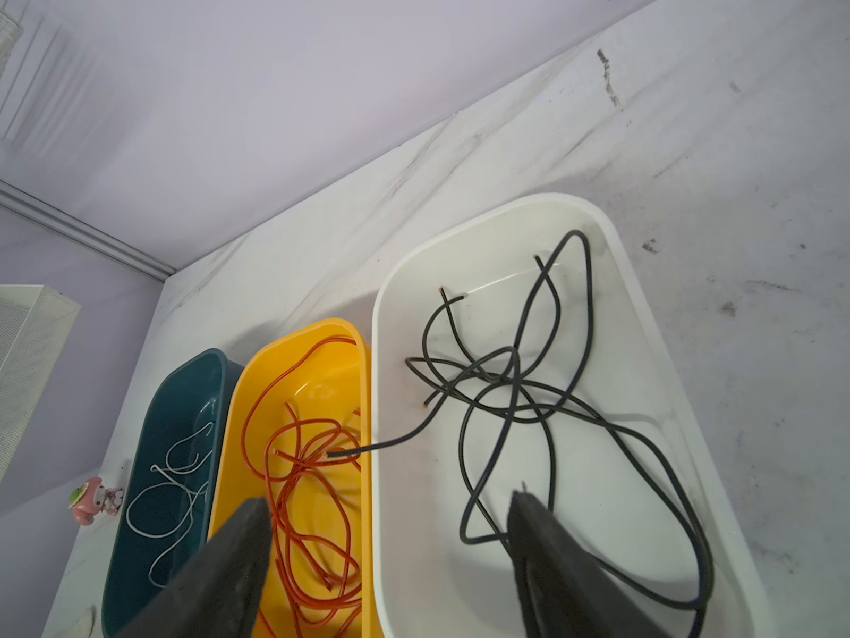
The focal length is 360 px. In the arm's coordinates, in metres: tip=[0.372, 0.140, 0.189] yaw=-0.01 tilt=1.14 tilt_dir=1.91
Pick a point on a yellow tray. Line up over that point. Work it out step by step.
Yellow tray: pixel (325, 388)
Going straight down, the gripper lands at: (550, 528)
Error right in the picture ~ -0.189 m
Error up in the picture ~ 0.120 m
Picture right, in the arm's axes = (cos(yaw), sin(yaw)) = (cos(-0.01), sin(-0.01)) = (1.000, -0.010)
Picture up, in the arm's axes = (-sin(yaw), cos(yaw)) = (0.010, 1.000)
Move = error right * picture right + error up * picture up = -0.189 * (1.000, -0.010) + 0.120 * (0.010, 1.000) = (-0.188, 0.122) m
New position = tip + move = (0.372, 0.140) + (-0.188, 0.122) = (0.184, 0.262) m
Length of the move = sqrt((-0.188)**2 + 0.122**2) = 0.224 m
Lined up before the move (within 0.02 m)? 0.224 >= 0.02, so no
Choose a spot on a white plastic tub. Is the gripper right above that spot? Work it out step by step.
White plastic tub: pixel (445, 583)
Going straight down, the gripper lands at: (550, 528)
Error right in the picture ~ -0.066 m
Error up in the picture ~ -0.027 m
Picture right, in the arm's axes = (cos(yaw), sin(yaw)) = (cos(-0.01), sin(-0.01)) = (1.000, -0.010)
Picture up, in the arm's axes = (-sin(yaw), cos(yaw)) = (0.010, 1.000)
Move = error right * picture right + error up * picture up = -0.066 * (1.000, -0.010) + (-0.027) * (0.010, 1.000) = (-0.066, -0.026) m
New position = tip + move = (0.372, 0.140) + (-0.066, -0.026) = (0.306, 0.114) m
Length of the move = sqrt((-0.066)**2 + (-0.026)**2) = 0.071 m
Lined up (within 0.02 m)? 0.071 >= 0.02, so no
